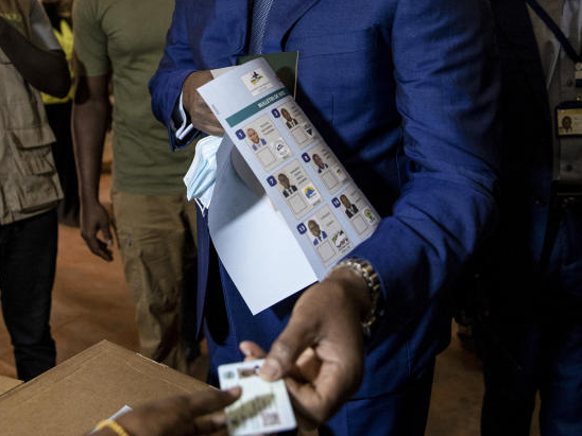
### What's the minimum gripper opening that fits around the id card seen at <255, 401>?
76 millimetres

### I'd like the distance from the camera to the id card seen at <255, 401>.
762 millimetres

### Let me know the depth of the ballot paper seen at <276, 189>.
881 millimetres

